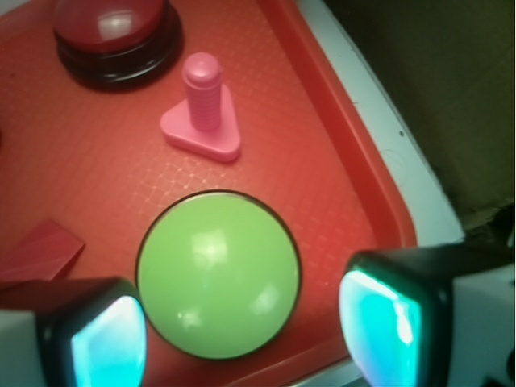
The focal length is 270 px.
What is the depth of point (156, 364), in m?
0.131
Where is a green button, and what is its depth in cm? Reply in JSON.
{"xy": [221, 305], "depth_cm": 11.0}
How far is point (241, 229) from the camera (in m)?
0.119
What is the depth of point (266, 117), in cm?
17.2
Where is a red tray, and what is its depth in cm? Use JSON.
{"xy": [89, 163], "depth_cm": 15.6}
